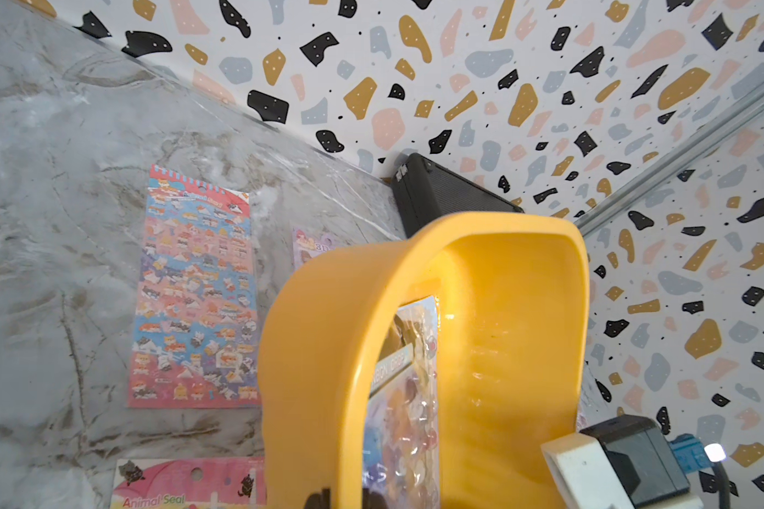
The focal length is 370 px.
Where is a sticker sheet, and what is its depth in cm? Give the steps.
Position in the image: (194, 368)
Endpoints: (139, 286), (255, 286)
Span in pixels = 255 - 139 = 116 px
Actual span ≈ 9.2 cm
Depth = focal length * actual span / span in pixels = 370 * 9.2 / 116 = 29.3 cm
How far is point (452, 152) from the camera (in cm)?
60.0
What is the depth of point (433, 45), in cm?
46.5
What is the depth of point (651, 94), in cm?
57.0
